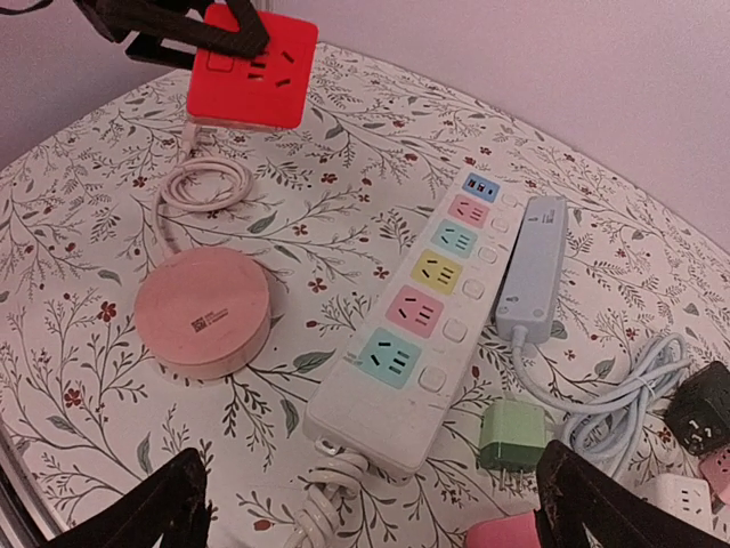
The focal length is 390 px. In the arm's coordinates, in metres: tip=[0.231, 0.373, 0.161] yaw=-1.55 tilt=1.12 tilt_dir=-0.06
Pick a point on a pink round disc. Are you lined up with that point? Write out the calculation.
Pink round disc: pixel (203, 311)
Spot straight below the gripper: (332, 509)
Offset right in the picture ≈ -0.094 m
Offset up in the picture ≈ 0.119 m
Picture right, in the arm's axes = (cos(yaw), sin(yaw)) = (cos(-1.55), sin(-1.55)) = (0.021, -1.000)
Picture up, in the arm's axes = (-sin(yaw), cos(yaw)) = (1.000, 0.021)
Move = offset right × picture right + offset up × picture up = -0.094 × (0.021, -1.000) + 0.119 × (1.000, 0.021) = (0.117, 0.096) m
New position = tip + move = (0.231, 0.373) + (0.117, 0.096) = (0.348, 0.469) m
Distance to move = √(0.117² + 0.096²) = 0.151 m
Lined up (within 0.02 m)? 0.151 ≥ 0.02, so no
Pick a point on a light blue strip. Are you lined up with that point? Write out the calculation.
Light blue strip: pixel (530, 267)
Spot straight below the gripper: (332, 509)
Offset right in the picture ≈ 0.156 m
Offset up in the picture ≈ 0.175 m
Picture right, in the arm's axes = (cos(yaw), sin(yaw)) = (cos(-1.55), sin(-1.55)) = (0.021, -1.000)
Picture up, in the arm's axes = (-sin(yaw), cos(yaw)) = (1.000, 0.021)
Move = offset right × picture right + offset up × picture up = 0.156 × (0.021, -1.000) + 0.175 × (1.000, 0.021) = (0.178, -0.152) m
New position = tip + move = (0.231, 0.373) + (0.178, -0.152) = (0.409, 0.221) m
Distance to move = √(0.178² + (-0.152)²) = 0.234 m
Lined up (within 0.02 m)? 0.234 ≥ 0.02, so no
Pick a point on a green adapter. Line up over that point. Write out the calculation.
Green adapter: pixel (512, 435)
Spot straight below the gripper: (332, 509)
Offset right in the picture ≈ 0.112 m
Offset up in the picture ≈ 0.040 m
Picture right, in the arm's axes = (cos(yaw), sin(yaw)) = (cos(-1.55), sin(-1.55)) = (0.021, -1.000)
Picture up, in the arm's axes = (-sin(yaw), cos(yaw)) = (1.000, 0.021)
Move = offset right × picture right + offset up × picture up = 0.112 × (0.021, -1.000) + 0.040 × (1.000, 0.021) = (0.042, -0.111) m
New position = tip + move = (0.231, 0.373) + (0.042, -0.111) = (0.273, 0.262) m
Distance to move = √(0.042² + (-0.111)²) = 0.119 m
Lined up already (within 0.02 m)? 0.119 ≥ 0.02, so no
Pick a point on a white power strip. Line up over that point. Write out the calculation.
White power strip: pixel (422, 309)
Spot straight below the gripper: (332, 509)
Offset right in the picture ≈ 0.058 m
Offset up in the picture ≈ 0.132 m
Picture right, in the arm's axes = (cos(yaw), sin(yaw)) = (cos(-1.55), sin(-1.55)) = (0.021, -1.000)
Picture up, in the arm's axes = (-sin(yaw), cos(yaw)) = (1.000, 0.021)
Move = offset right × picture right + offset up × picture up = 0.058 × (0.021, -1.000) + 0.132 × (1.000, 0.021) = (0.133, -0.055) m
New position = tip + move = (0.231, 0.373) + (0.133, -0.055) = (0.364, 0.318) m
Distance to move = √(0.133² + (-0.055)²) = 0.144 m
Lined up already (within 0.02 m)? 0.144 ≥ 0.02, so no
